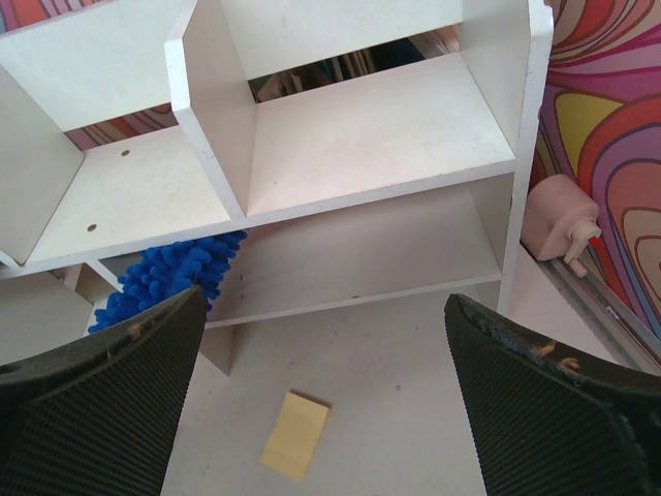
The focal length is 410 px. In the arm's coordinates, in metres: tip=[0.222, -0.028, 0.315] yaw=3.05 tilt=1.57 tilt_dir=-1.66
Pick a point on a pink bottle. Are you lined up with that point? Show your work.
Pink bottle: pixel (561, 214)
Going straight down, the gripper lands at: (412, 479)
Offset right in the picture ≈ 0.196 m
Offset up in the picture ≈ 0.235 m
Picture right, in the arm's axes = (cos(yaw), sin(yaw)) = (cos(3.05), sin(3.05)) = (-0.996, 0.091)
Picture up, in the arm's axes = (-sin(yaw), cos(yaw)) = (-0.091, -0.996)
Move = offset right × picture right + offset up × picture up = 0.196 × (-0.996, 0.091) + 0.235 × (-0.091, -0.996) = (-0.217, -0.216) m
Target = tip + move = (0.222, -0.028) + (-0.217, -0.216) = (0.005, -0.244) m
Length of the move = √((-0.217)² + (-0.216)²) = 0.306 m
Lined up (within 0.02 m)? 0.306 ≥ 0.02, so no
